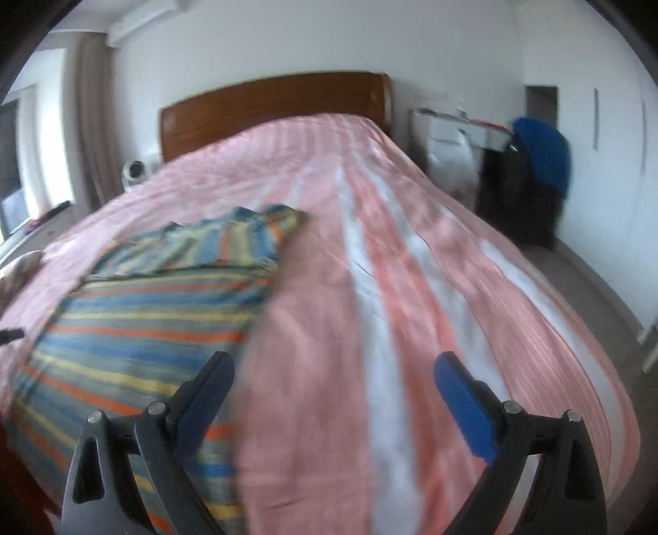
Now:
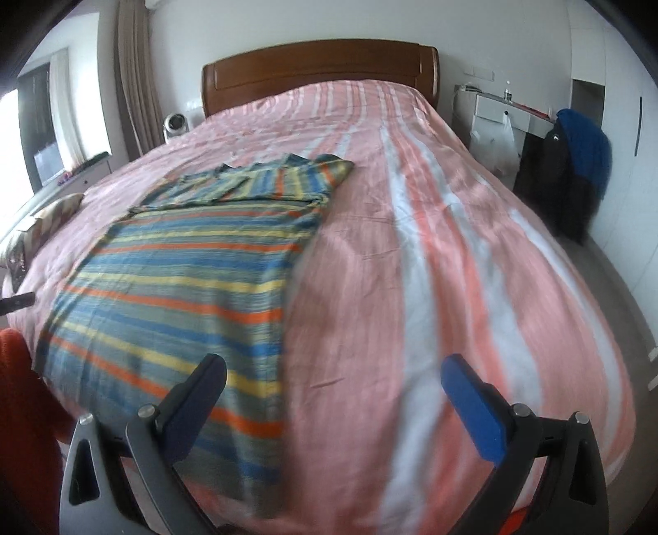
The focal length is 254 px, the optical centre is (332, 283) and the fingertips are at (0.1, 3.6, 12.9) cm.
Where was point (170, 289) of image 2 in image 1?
[114, 388]
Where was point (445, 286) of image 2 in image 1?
[417, 363]
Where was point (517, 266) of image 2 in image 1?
[500, 319]
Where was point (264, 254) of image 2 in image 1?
[205, 346]
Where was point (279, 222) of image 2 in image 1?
[223, 300]
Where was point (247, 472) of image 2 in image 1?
out of view
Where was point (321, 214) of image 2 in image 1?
[268, 285]
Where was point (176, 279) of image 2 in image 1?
[118, 377]
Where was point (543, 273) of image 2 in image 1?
[530, 321]
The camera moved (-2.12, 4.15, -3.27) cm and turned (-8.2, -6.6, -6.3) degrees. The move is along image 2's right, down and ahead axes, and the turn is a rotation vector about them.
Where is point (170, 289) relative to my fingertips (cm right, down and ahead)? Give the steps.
Match in image 1: (114, 388)
Lens distortion: too large to triangulate
Depth by eye ≈ 20.6 cm
Right of the camera ≈ -15.4 cm
Down from the camera ≈ 0.6 cm
From the fingertips = (right, down, depth) − fingertips = (-15.4, 0.6, 20.6) − (0.1, 3.6, 12.9) = (-15.5, -3.0, 7.7) cm
If I closed now, would that point be between the fingertips? no
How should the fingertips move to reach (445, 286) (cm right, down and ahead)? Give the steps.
Match in image 1: (417, 363)
Lens distortion: too large to triangulate
Depth by eye ≈ 21.2 cm
Right of the camera ≈ 10.1 cm
Down from the camera ≈ 0.2 cm
From the fingertips = (right, down, depth) − fingertips = (10.1, 0.2, 21.2) − (0.1, 3.6, 12.9) = (10.0, -3.4, 8.3) cm
If I closed now, would that point be between the fingertips? no
